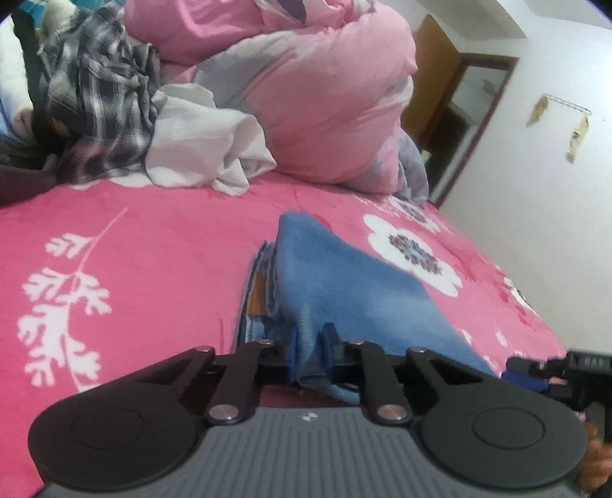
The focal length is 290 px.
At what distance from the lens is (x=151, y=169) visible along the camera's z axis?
1.149 ft

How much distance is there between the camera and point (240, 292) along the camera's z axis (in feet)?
0.806

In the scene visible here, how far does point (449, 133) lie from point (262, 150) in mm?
2635

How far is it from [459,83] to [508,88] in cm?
71.4

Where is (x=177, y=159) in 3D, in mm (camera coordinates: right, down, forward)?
(-185, -144, 356)

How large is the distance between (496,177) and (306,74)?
184.0 centimetres

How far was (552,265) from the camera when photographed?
119.4 cm

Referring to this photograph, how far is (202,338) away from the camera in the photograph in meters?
0.186

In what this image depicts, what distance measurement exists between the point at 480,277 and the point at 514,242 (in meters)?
1.161

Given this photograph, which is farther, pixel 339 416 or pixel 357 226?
pixel 357 226

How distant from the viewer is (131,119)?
1.018ft

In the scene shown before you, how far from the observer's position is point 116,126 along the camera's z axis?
27.4cm

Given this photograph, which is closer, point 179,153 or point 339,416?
point 339,416

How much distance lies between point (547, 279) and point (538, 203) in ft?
1.572

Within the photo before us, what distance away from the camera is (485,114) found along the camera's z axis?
173.9 cm

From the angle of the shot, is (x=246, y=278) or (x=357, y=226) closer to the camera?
(x=246, y=278)

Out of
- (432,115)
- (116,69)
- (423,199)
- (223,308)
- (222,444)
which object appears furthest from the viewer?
(432,115)

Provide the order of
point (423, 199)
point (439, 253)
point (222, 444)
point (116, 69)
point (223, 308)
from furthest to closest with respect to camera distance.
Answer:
1. point (423, 199)
2. point (439, 253)
3. point (116, 69)
4. point (223, 308)
5. point (222, 444)

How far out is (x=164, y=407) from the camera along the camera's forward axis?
5.8cm

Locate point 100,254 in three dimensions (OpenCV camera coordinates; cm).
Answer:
(-17.5, -0.6, 19.4)

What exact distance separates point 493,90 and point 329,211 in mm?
2474

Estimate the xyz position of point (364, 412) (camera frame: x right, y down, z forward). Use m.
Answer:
(0.014, 0.037, 0.063)

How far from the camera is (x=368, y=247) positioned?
0.479 metres
